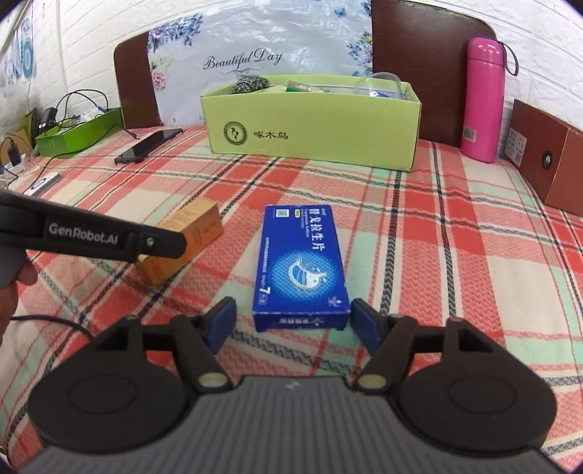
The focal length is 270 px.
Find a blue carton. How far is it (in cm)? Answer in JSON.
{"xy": [300, 285], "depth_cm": 14.9}
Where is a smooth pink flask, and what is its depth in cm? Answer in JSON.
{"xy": [486, 53], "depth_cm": 24.2}
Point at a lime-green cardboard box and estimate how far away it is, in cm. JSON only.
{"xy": [353, 129], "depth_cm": 29.2}
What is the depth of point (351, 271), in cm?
19.5
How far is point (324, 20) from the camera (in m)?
0.341
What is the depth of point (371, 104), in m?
0.266
